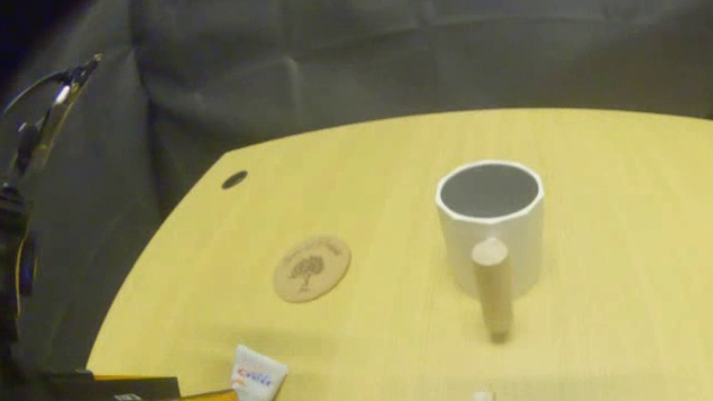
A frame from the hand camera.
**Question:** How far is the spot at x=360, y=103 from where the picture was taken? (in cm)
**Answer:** 74.5 cm.

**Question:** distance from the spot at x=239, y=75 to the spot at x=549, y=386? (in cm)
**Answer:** 88.6 cm.

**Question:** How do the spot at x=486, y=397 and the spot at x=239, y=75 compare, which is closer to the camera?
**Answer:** The spot at x=486, y=397.

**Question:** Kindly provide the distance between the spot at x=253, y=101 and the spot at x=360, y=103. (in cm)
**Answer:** 27.5 cm.

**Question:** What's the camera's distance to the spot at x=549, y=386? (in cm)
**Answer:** 19.6 cm.

